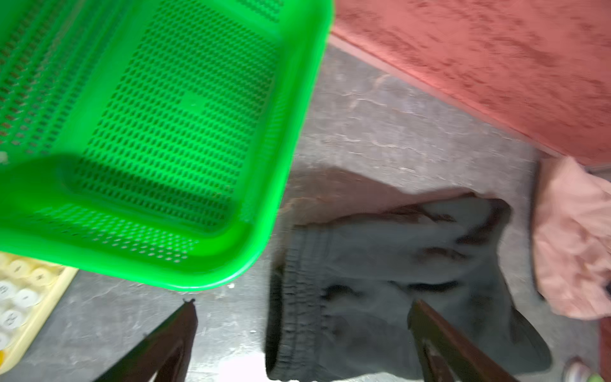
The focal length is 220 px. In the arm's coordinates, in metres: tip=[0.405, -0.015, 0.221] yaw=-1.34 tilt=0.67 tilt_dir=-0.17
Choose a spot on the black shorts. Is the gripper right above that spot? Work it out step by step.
Black shorts: pixel (380, 281)
Where the gripper would land: (254, 252)
Gap right in the picture: about 0.174 m
Gap up in the picture: about -0.041 m
Picture right, in the arm's axes = (cos(yaw), sin(yaw)) = (cos(-1.34), sin(-1.34)) = (0.229, -0.973)
Picture up, in the arm's axes = (-sin(yaw), cos(yaw)) = (0.973, 0.229)
Move = gap right * picture right + gap up * picture up = 0.174 * (0.229, -0.973) + (-0.041) * (0.973, 0.229) = (0.000, -0.179) m
Goal = tip + move = (0.405, -0.015) + (0.000, -0.179) = (0.405, -0.194) m
Length of the move = sqrt(0.000^2 + (-0.179)^2) = 0.179 m
Lined up (within 0.02 m)? 0.179 >= 0.02, so no
